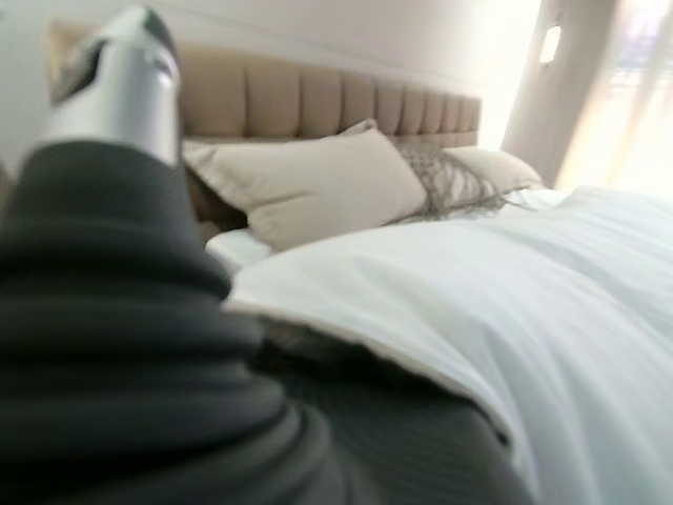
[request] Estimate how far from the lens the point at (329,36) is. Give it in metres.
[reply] About 1.19 metres.
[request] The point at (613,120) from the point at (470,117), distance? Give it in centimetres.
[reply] About 166 centimetres.
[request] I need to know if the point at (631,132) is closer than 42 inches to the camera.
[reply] No.
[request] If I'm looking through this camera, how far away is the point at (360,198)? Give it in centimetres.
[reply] About 85 centimetres.
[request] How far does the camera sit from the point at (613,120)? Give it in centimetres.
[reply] About 262 centimetres.
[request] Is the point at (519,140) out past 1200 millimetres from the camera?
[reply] Yes.
